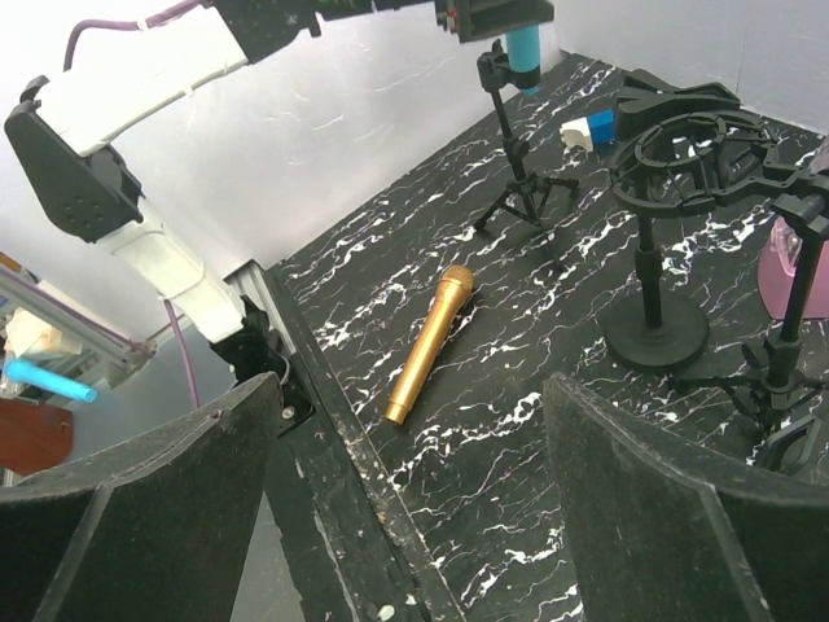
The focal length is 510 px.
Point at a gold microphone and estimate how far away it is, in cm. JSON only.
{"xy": [430, 342], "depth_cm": 66.4}
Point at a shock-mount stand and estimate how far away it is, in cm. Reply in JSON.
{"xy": [650, 264], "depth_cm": 47.8}
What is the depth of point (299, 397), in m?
0.728
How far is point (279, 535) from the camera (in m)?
0.621
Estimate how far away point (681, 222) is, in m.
0.654
